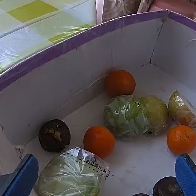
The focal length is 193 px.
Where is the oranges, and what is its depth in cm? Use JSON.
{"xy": [99, 141], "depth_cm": 21.0}
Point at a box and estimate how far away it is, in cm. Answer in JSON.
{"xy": [74, 74], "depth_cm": 22.4}
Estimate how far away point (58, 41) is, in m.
0.185
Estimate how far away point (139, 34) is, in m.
0.273
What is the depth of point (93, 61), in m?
0.235
